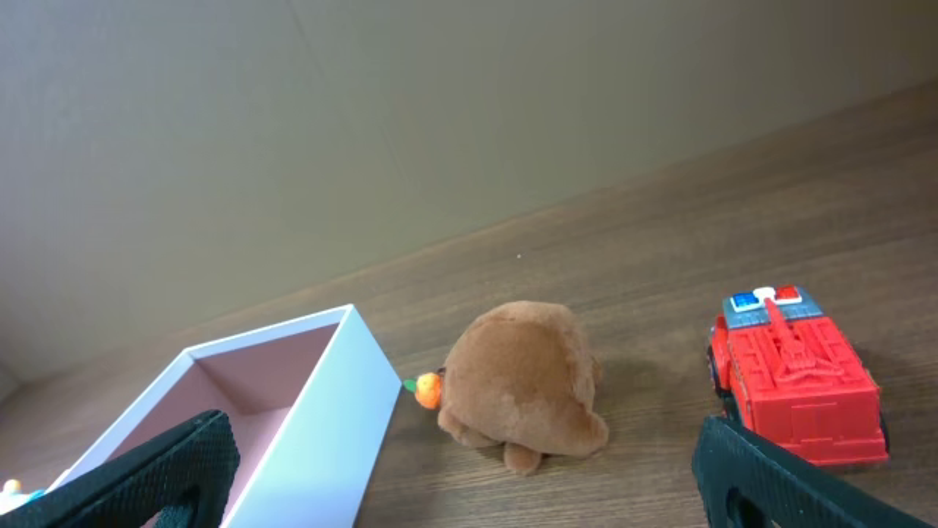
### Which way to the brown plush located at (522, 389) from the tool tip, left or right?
Right.

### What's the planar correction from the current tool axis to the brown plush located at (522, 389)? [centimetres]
You'd move 3.2 centimetres to the right and 10.5 centimetres down.

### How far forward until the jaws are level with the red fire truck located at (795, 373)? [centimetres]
Looks like 9.4 centimetres.

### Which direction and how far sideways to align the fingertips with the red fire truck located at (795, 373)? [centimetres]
Approximately 14.2 centimetres to the right.

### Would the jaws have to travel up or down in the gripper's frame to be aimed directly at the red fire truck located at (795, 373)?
It's down.

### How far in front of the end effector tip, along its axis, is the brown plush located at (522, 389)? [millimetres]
About 142 millimetres, forward only.

